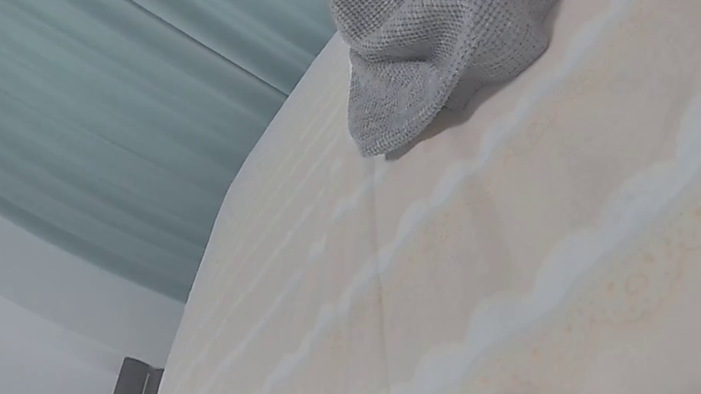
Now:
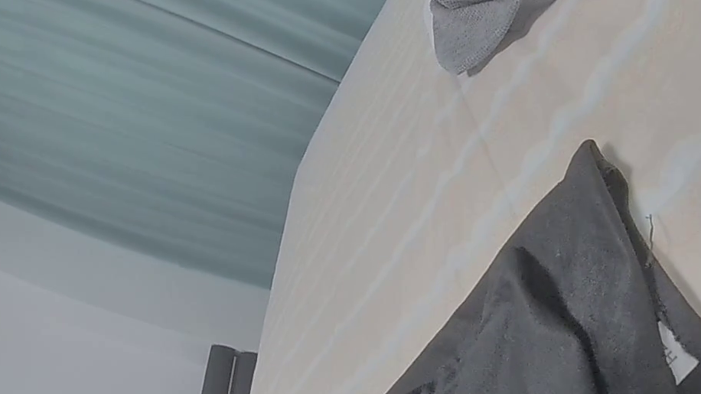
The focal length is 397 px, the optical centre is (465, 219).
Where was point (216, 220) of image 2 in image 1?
[145, 226]
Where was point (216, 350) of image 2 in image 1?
[129, 364]
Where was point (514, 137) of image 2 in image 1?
[417, 305]
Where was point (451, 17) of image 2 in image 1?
[371, 73]
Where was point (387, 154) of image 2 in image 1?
[290, 226]
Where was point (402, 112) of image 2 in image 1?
[316, 172]
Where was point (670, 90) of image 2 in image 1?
out of view
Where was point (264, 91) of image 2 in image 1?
[209, 97]
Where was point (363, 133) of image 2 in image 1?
[281, 179]
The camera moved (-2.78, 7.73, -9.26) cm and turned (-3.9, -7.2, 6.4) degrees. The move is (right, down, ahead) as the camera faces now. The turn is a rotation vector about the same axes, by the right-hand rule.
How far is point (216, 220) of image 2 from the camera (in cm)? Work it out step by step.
Match in image 1: (145, 226)
Lens distortion: too large to triangulate
Depth ≈ 201.1 cm
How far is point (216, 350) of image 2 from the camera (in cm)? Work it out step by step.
Match in image 1: (129, 364)
Lens distortion: too large to triangulate
Depth ≈ 209.2 cm
